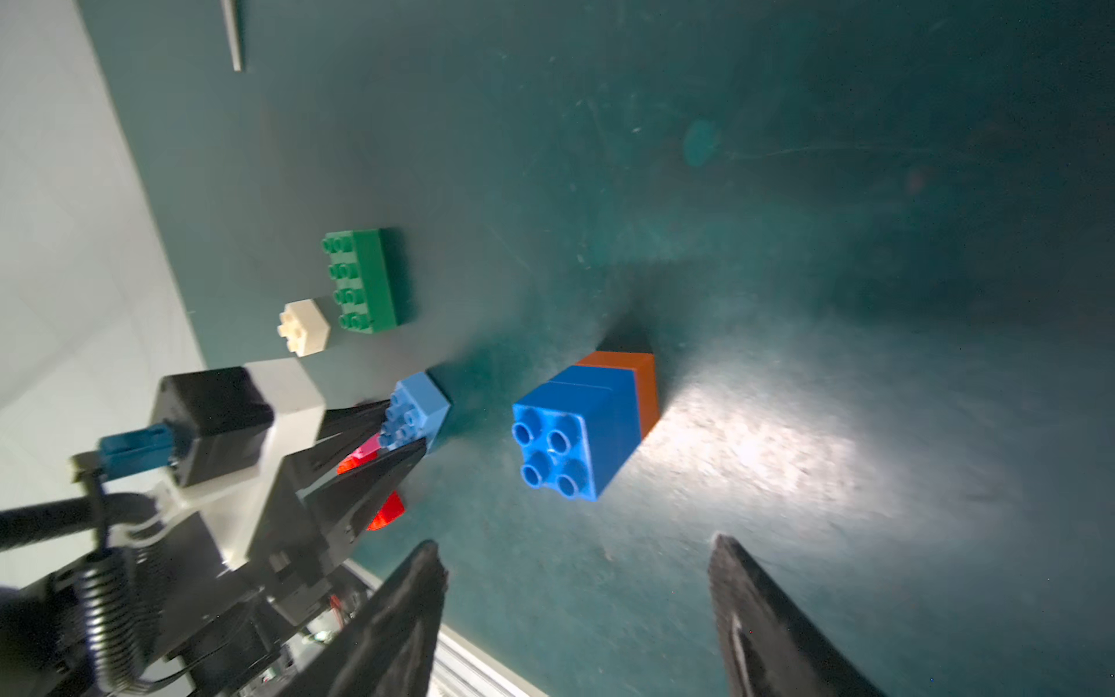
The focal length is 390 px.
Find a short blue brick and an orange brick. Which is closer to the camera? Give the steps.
Short blue brick: pixel (420, 405), depth: about 25.6 cm
Orange brick: pixel (601, 359), depth: about 17.7 cm
Compare the depths: 17.7 < 25.6
Answer: orange brick
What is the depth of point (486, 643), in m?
0.318
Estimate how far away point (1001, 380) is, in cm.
11.5
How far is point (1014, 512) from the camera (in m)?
0.120
